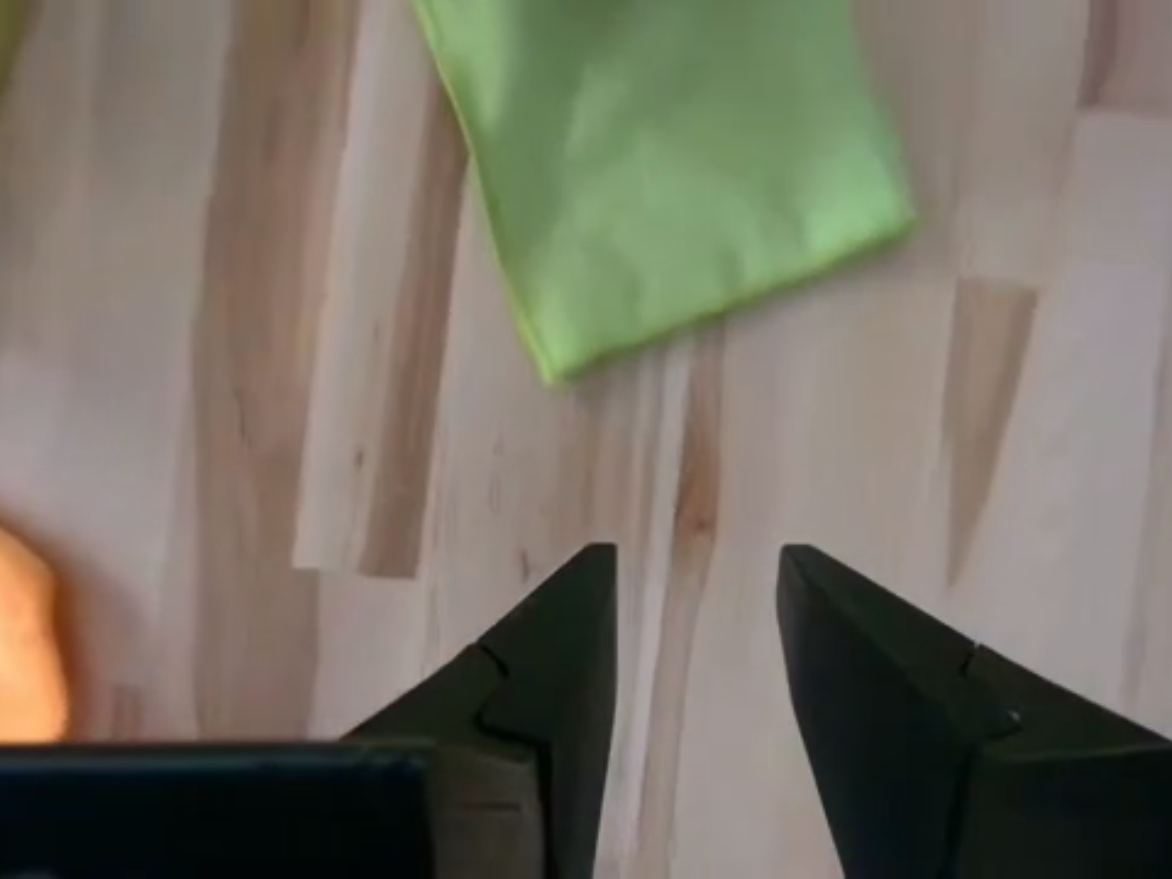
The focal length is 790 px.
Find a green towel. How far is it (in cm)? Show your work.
Pixel: (677, 135)
Endpoints: (485, 191), (860, 73)
Size in the image = √((860 - 485)² + (191 - 73)²) = 393 px
Physical size ≈ 14.4 cm
Distance = focal length × physical size / size in the image = 790 × 14.4 / 393 = 28.9 cm
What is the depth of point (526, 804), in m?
0.051
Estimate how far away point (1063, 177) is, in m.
0.294
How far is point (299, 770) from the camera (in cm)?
3.4
